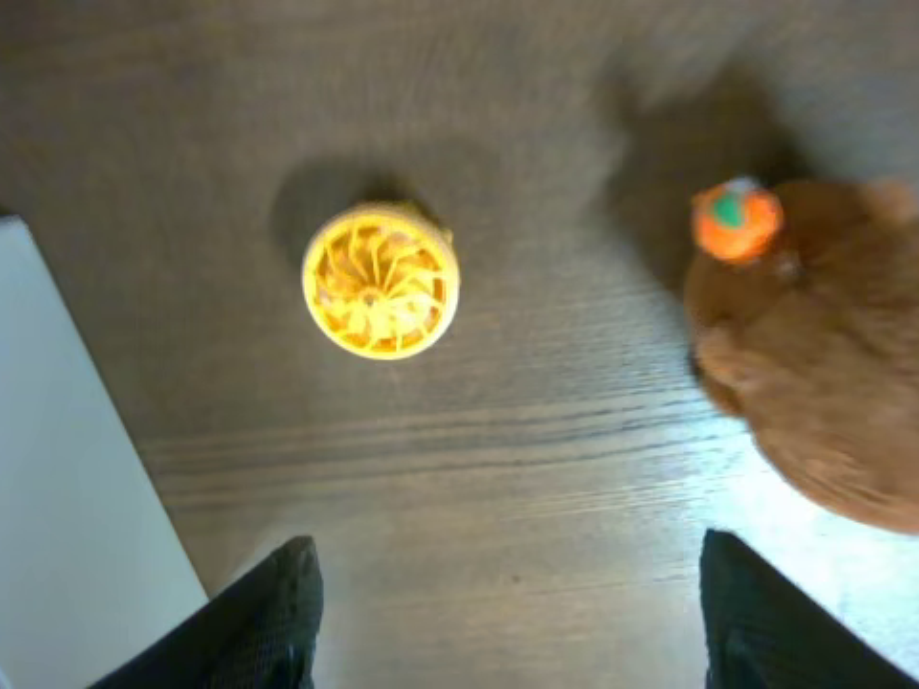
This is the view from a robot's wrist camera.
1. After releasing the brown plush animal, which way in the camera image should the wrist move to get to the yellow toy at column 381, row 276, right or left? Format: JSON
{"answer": "left"}
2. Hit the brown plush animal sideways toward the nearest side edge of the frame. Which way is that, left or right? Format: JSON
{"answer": "right"}
